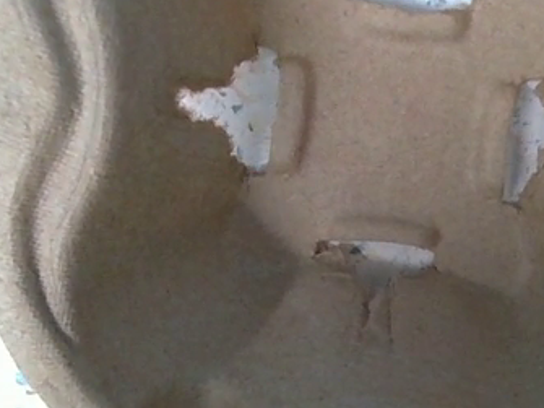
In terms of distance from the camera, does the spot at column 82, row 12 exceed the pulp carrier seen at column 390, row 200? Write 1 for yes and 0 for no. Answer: 0
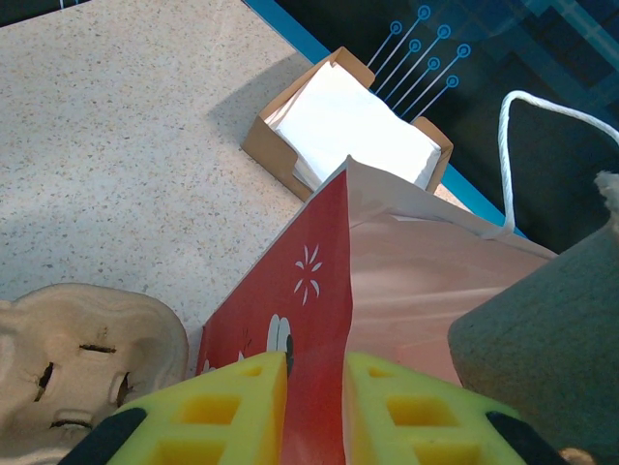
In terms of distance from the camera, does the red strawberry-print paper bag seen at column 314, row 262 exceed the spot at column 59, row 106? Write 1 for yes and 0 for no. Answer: 0
